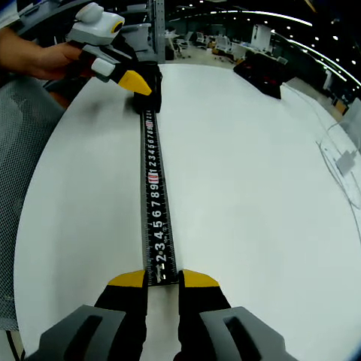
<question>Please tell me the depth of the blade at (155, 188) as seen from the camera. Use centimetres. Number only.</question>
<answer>15.8</answer>
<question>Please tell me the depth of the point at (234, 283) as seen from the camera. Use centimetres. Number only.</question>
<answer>12.0</answer>
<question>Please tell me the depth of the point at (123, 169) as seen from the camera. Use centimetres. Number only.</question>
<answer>18.0</answer>
